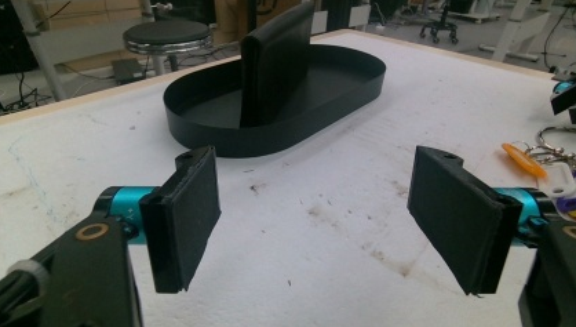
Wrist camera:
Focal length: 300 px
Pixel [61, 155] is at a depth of 10.2 inches.
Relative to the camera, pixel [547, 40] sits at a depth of 105.8 inches.
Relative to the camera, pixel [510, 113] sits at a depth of 13.9 inches.
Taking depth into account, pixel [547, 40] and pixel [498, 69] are 123.3 inches apart.
